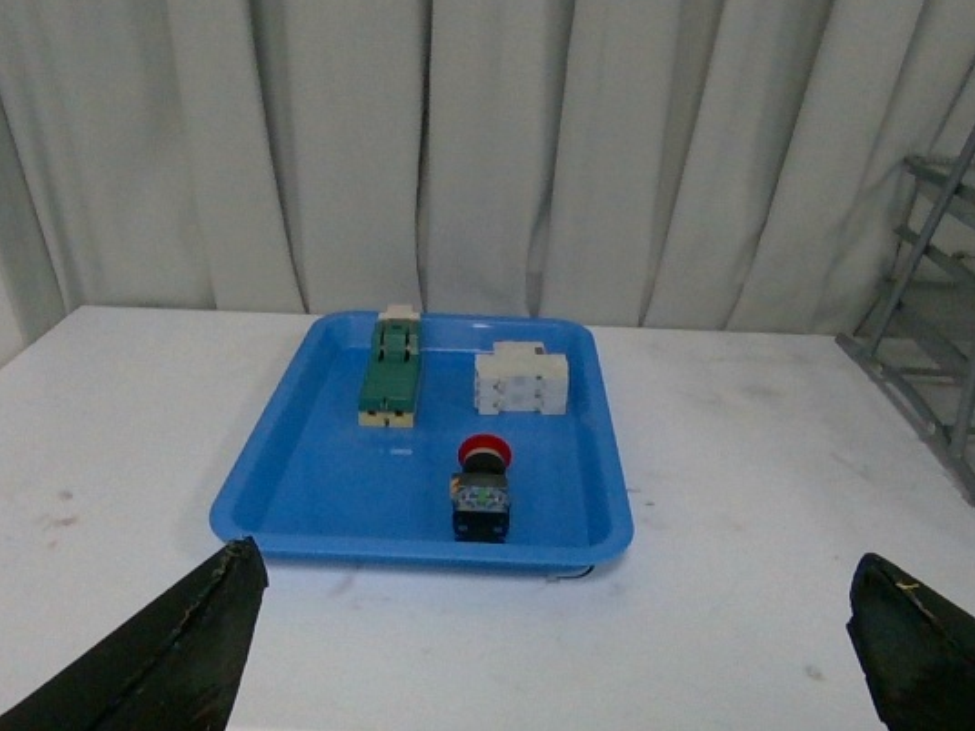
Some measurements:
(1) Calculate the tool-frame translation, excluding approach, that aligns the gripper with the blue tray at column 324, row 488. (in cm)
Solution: left: 11.9 centimeters, down: 24.9 centimeters
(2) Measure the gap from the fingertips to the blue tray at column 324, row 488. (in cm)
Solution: 43.8 centimeters
